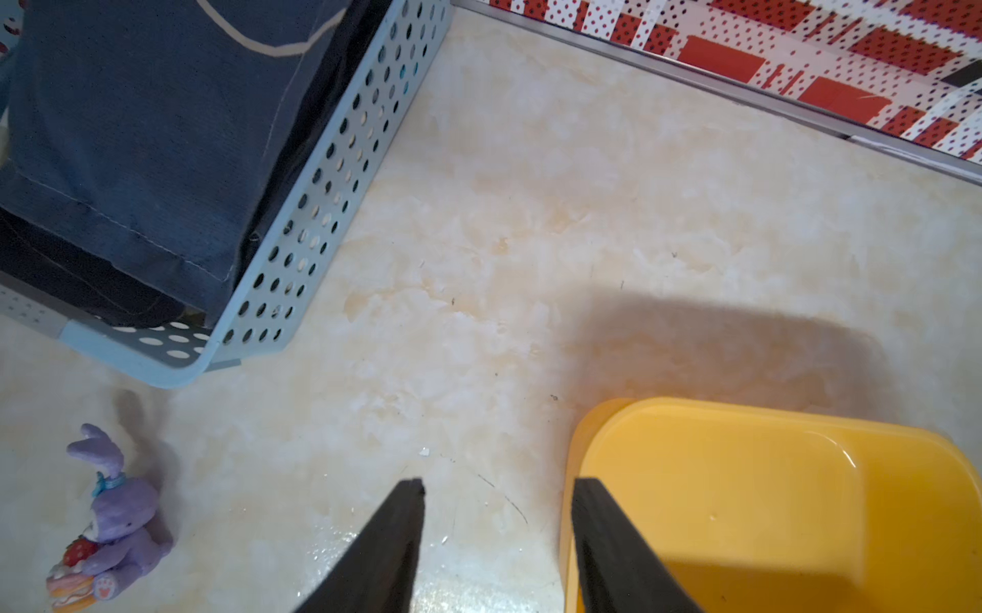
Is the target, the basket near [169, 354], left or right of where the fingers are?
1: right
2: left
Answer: 2: left
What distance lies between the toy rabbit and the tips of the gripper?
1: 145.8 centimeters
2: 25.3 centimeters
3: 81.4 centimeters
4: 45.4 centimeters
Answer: 2: 25.3 centimeters
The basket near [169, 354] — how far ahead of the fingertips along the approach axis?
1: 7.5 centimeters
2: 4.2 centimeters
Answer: 1: 7.5 centimeters
